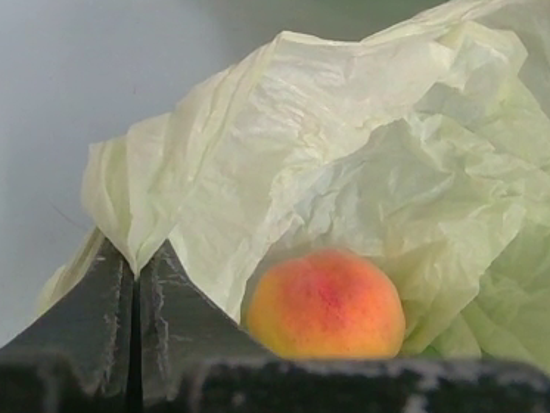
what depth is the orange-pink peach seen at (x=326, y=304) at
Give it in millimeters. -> Looking through the camera, the orange-pink peach seen at (x=326, y=304) is about 326 millimeters away.
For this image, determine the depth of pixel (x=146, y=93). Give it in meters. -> The estimated depth of pixel (x=146, y=93) from the camera is 0.47 meters.
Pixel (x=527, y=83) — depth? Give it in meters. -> Measured from the camera, pixel (x=527, y=83) is 0.35 meters away.
